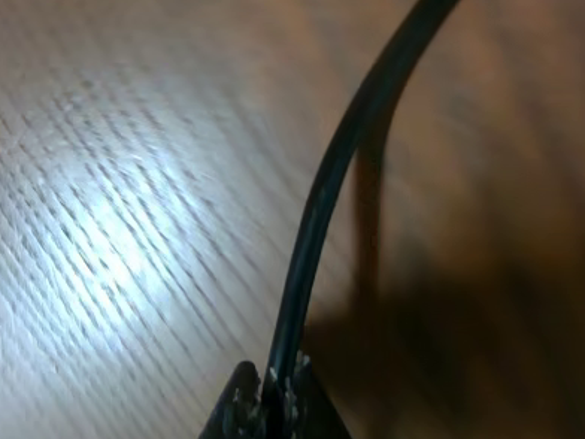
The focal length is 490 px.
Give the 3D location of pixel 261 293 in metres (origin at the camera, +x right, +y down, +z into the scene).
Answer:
(-0.007, 0.016, 0.102)

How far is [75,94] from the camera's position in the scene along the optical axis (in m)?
0.099

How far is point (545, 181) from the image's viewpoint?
0.089m

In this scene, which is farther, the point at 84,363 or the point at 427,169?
the point at 84,363

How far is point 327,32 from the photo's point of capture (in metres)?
0.090

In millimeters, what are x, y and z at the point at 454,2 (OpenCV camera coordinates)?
(28, -37, 85)

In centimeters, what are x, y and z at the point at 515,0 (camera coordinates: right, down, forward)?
(3.7, -3.7, 8.4)

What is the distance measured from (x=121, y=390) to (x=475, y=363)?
0.080m

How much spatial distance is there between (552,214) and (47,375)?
11.8 cm

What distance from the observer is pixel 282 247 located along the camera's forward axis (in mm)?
99

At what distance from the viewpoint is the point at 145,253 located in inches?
4.10

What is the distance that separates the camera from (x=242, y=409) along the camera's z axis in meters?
0.073

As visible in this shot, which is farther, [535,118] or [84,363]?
[84,363]

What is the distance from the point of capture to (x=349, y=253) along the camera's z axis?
97 millimetres

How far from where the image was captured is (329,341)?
0.101 m

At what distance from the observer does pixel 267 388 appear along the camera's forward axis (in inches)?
3.21

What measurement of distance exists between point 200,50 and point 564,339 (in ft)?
0.291

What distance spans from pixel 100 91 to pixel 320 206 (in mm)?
51

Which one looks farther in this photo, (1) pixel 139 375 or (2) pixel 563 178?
(1) pixel 139 375

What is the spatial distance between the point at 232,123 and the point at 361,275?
0.040m
